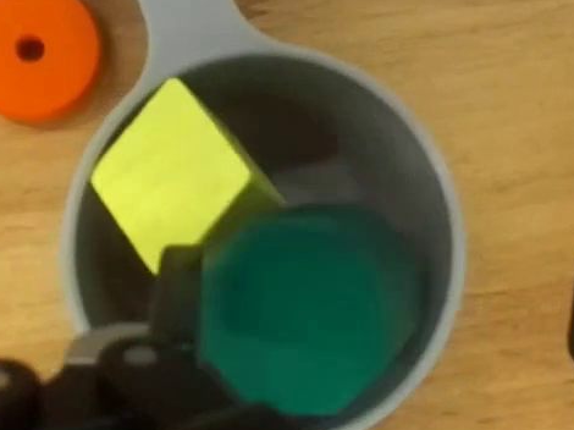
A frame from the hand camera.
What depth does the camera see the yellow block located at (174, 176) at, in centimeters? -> Around 18.1 centimeters.
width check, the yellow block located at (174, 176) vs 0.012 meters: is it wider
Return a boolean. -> True
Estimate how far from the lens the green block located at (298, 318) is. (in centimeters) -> Around 17.9 centimeters.
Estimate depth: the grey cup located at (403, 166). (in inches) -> Around 8.3 inches.
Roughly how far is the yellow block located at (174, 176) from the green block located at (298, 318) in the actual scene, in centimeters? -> Around 3.8 centimeters.
